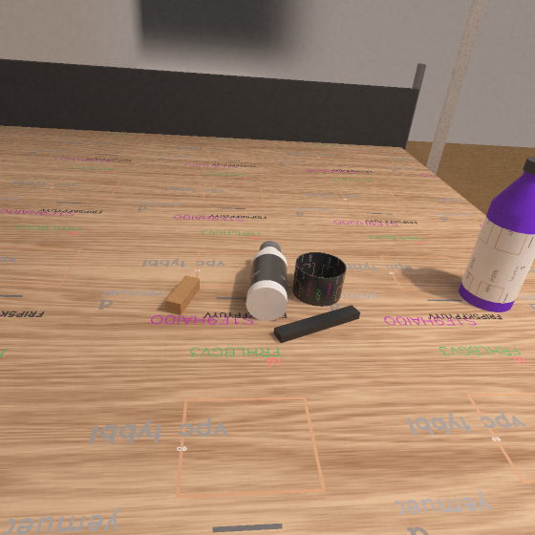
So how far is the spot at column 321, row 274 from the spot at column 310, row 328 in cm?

12 cm

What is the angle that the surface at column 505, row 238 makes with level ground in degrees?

90 deg

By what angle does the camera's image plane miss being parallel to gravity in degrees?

31 deg

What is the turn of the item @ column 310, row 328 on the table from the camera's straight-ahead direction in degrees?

59 deg

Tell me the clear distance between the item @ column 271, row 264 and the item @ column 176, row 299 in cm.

6 cm

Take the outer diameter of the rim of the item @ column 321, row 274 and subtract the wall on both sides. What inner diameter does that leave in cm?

6 cm

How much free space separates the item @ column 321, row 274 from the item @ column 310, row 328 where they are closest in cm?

2 cm

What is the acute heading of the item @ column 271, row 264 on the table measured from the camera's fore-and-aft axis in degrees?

1 deg

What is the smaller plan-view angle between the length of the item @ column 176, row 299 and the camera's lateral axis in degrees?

76 deg

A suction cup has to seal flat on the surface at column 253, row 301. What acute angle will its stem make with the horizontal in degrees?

0 deg

